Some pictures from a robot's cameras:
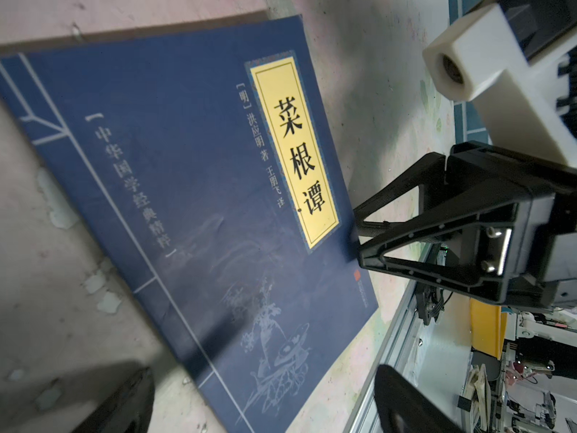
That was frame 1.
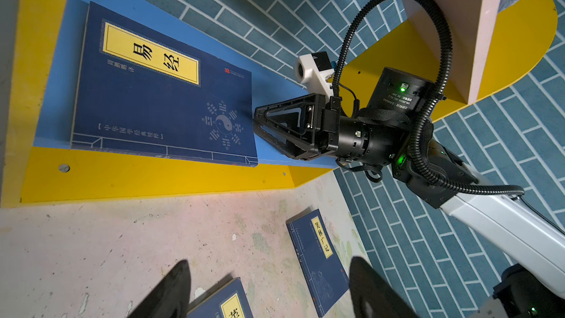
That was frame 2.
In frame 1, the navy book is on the left.
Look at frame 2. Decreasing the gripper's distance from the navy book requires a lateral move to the left.
